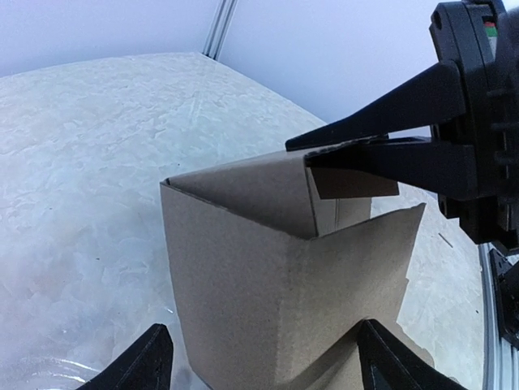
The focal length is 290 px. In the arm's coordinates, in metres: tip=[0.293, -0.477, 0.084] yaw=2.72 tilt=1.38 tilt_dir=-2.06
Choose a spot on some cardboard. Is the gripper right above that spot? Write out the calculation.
Cardboard: pixel (280, 267)
Spot straight below the gripper: (263, 337)
Error right in the image ≈ -0.010 m, ignoring height (the point only appears right of the landing spot because of the viewpoint)
Error up in the image ≈ 0.000 m
Image right, in the arm's axes = (cos(yaw), sin(yaw)) = (cos(2.72), sin(2.72)) = (-0.912, 0.409)
Image up, in the arm's axes = (-sin(yaw), cos(yaw)) = (-0.409, -0.912)
Move = error right × image right + error up × image up = -0.010 × (-0.912, 0.409) + 0.000 × (-0.409, -0.912) = (0.009, -0.004) m
Target = tip + move = (0.293, -0.477) + (0.009, -0.004) = (0.302, -0.481) m
Distance to move = √(0.009² + (-0.004)²) = 0.010 m
Lined up (within 0.02 m)? 0.010 < 0.02, so yes
